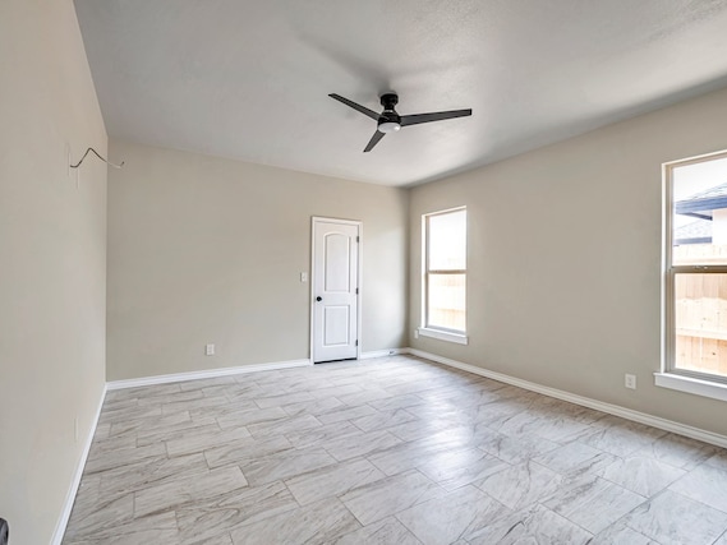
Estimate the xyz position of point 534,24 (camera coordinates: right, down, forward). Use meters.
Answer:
(0.96, -1.39, 2.16)

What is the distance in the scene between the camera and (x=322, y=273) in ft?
16.9

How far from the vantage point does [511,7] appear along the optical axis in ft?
6.63

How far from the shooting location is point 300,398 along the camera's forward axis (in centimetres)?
371

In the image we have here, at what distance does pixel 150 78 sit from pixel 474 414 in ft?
12.4

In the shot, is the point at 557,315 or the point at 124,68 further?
the point at 557,315

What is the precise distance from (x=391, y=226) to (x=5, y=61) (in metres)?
5.00

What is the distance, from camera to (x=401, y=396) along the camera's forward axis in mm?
3857

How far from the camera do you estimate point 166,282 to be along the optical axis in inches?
160

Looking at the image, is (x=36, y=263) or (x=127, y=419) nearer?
(x=36, y=263)

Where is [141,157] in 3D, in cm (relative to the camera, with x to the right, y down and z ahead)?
(-242, -125, 395)

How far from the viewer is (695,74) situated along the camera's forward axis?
2690mm

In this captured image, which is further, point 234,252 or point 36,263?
point 234,252

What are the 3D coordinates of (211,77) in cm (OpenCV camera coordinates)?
(-110, -141, 266)

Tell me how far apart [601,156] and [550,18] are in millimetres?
1934

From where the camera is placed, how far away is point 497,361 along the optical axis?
4580 mm

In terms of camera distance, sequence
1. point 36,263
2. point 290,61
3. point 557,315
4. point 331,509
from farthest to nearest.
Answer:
point 557,315 → point 290,61 → point 331,509 → point 36,263

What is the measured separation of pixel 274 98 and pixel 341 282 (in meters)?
2.86

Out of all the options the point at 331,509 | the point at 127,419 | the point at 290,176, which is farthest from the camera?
the point at 290,176

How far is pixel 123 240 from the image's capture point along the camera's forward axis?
12.6 ft

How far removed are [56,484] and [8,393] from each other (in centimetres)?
88

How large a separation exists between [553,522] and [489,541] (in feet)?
1.32

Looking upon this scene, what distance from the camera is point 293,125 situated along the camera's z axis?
11.4 ft
